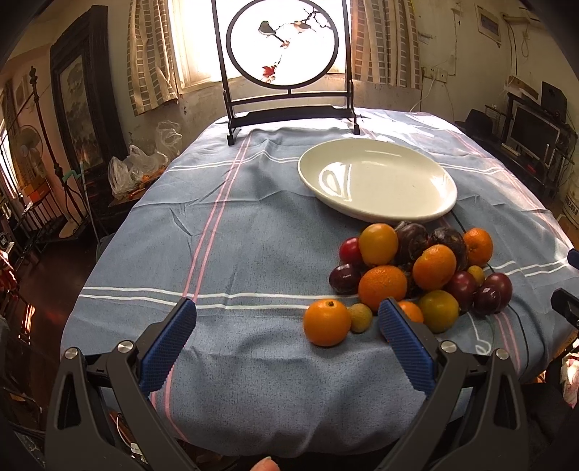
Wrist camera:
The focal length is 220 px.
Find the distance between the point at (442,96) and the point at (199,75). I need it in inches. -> 61.7 inches
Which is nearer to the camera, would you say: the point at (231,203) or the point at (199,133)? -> the point at (231,203)
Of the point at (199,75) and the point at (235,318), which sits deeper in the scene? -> the point at (199,75)
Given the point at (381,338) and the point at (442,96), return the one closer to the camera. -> the point at (381,338)
